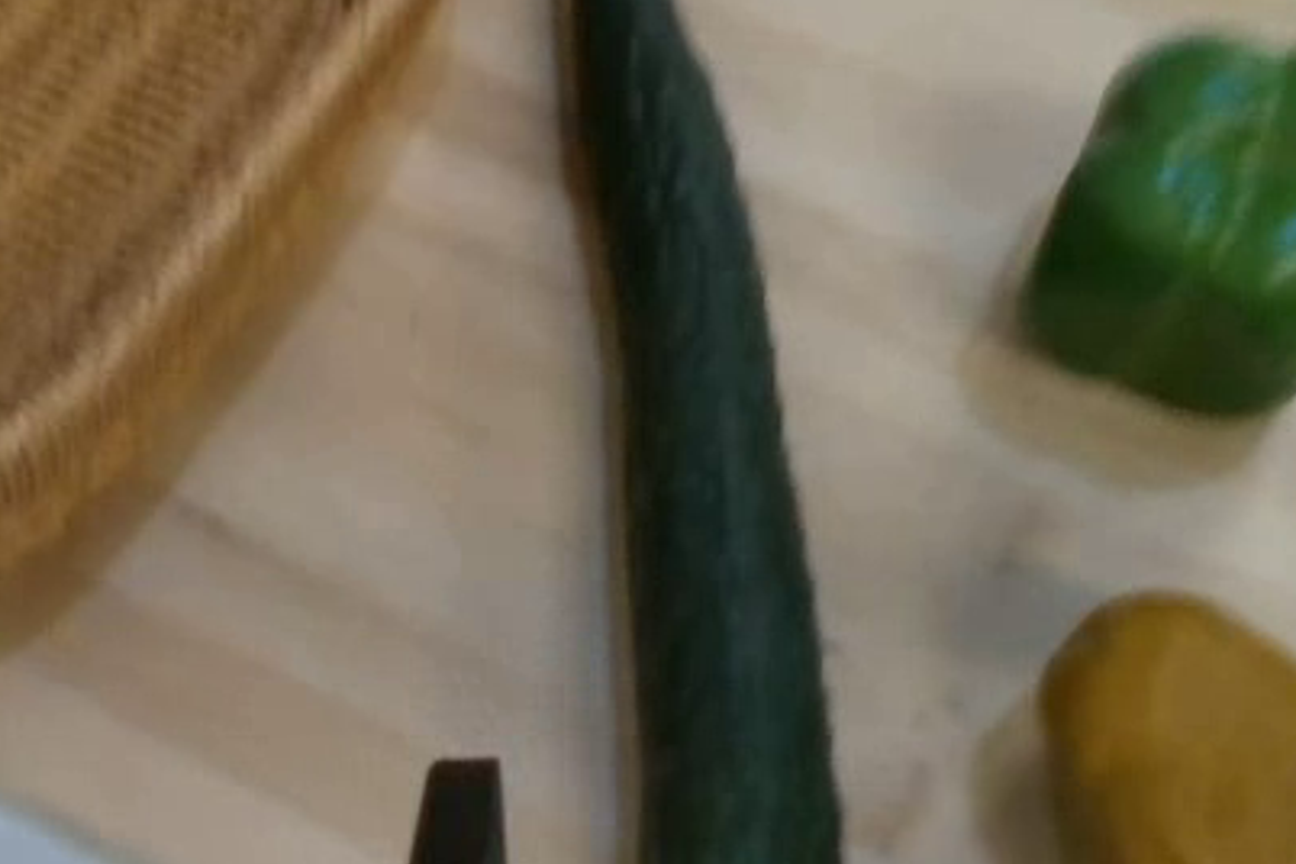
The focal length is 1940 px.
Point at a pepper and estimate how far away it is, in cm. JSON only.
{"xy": [1204, 249], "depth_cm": 37.7}
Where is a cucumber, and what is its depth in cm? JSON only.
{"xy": [739, 817], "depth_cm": 35.4}
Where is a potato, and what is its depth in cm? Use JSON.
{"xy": [1213, 781], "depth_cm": 34.5}
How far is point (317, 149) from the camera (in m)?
0.406
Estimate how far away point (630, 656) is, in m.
0.411
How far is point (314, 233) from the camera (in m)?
0.470
